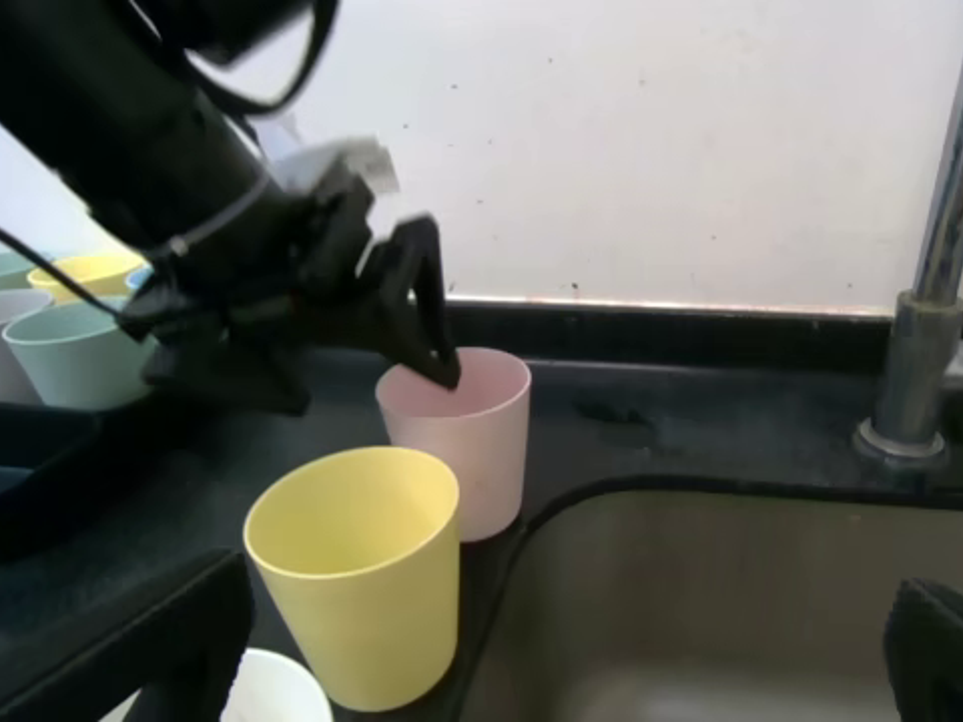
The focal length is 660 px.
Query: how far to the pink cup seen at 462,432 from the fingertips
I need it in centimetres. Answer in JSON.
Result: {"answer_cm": 20.4}
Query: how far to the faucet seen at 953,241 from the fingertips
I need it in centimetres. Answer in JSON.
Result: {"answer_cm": 34.3}
